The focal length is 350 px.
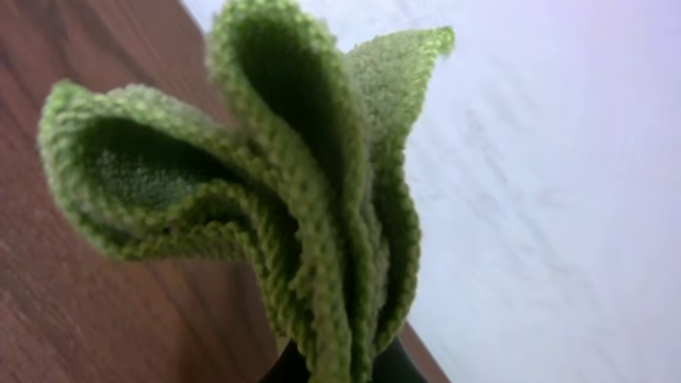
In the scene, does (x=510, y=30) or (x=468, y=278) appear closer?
(x=510, y=30)

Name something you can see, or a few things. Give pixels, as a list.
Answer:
- cloth (266, 192)

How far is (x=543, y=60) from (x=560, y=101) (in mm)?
32

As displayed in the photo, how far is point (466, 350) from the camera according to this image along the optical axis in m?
0.356

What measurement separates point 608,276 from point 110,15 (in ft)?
1.433

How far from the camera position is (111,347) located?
0.584 feet

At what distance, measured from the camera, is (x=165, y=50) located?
26.3 cm

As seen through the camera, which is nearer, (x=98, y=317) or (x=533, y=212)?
(x=98, y=317)

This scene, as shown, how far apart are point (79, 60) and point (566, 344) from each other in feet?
1.496

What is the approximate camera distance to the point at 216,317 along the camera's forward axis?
0.220 meters

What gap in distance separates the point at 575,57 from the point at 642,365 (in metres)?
0.290

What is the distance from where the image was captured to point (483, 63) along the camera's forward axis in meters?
0.249

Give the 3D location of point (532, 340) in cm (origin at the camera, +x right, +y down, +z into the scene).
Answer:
(18.3, 14.4, 33.2)

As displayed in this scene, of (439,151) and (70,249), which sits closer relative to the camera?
(70,249)

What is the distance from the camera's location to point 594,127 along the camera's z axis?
244mm

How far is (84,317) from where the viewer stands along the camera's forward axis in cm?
17.5

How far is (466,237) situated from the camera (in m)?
0.307

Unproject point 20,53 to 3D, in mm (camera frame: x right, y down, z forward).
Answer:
(-185, -79, 196)
